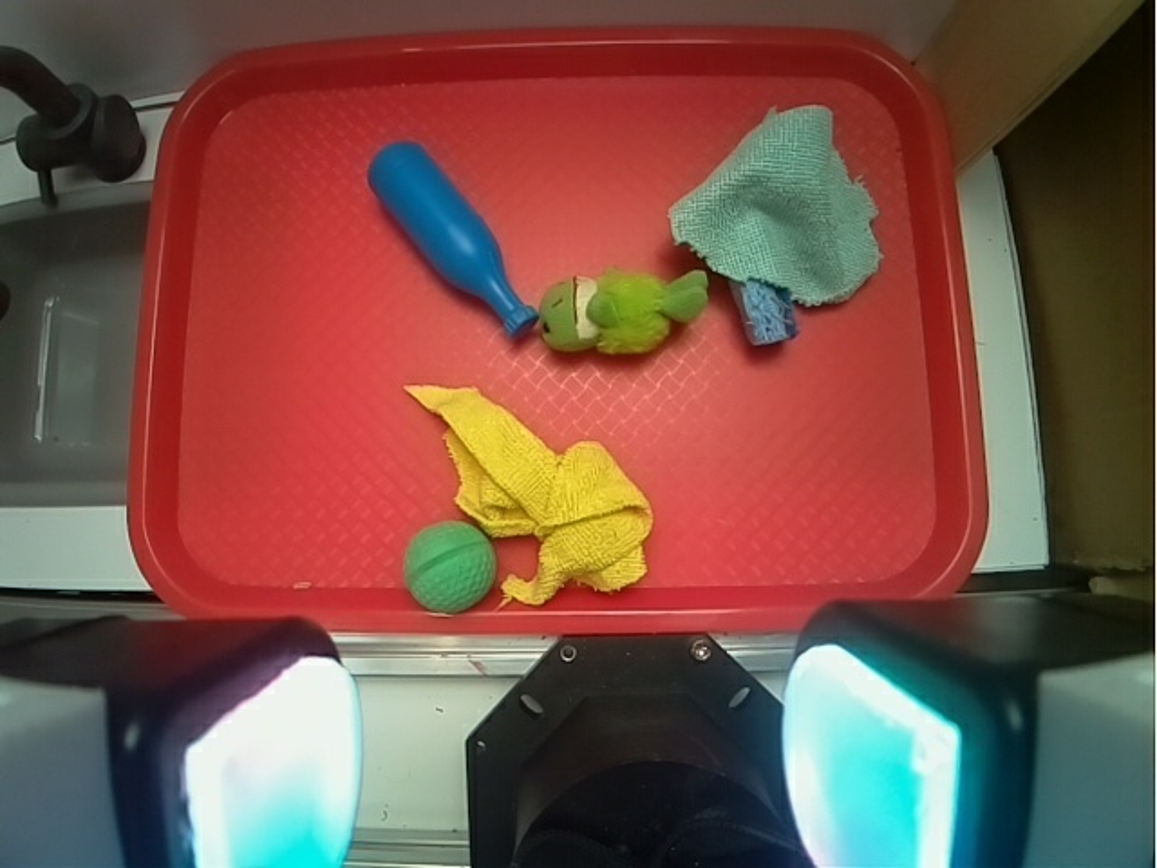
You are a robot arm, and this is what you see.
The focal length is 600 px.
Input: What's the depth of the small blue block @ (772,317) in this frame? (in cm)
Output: Roughly 28.7 cm.
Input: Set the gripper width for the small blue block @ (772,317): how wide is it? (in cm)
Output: Roughly 2.8 cm.
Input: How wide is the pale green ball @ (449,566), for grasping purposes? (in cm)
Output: Roughly 4.1 cm.
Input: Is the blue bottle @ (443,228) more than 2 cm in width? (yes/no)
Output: Yes.
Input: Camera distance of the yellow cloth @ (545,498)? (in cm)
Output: Roughly 26.6 cm.
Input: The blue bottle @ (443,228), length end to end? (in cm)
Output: Roughly 11.9 cm.
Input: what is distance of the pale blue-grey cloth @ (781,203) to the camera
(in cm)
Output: Roughly 27.6 cm.
